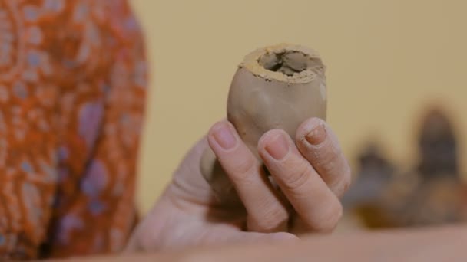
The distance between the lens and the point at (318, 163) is 58.6 centimeters.
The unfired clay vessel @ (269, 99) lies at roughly 56.9 centimeters from the camera.
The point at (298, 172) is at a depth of 58.0 centimeters.
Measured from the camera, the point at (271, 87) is 56.7 centimeters away.
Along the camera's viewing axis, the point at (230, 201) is 64.0 centimeters out.
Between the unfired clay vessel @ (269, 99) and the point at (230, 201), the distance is 9.1 centimeters.
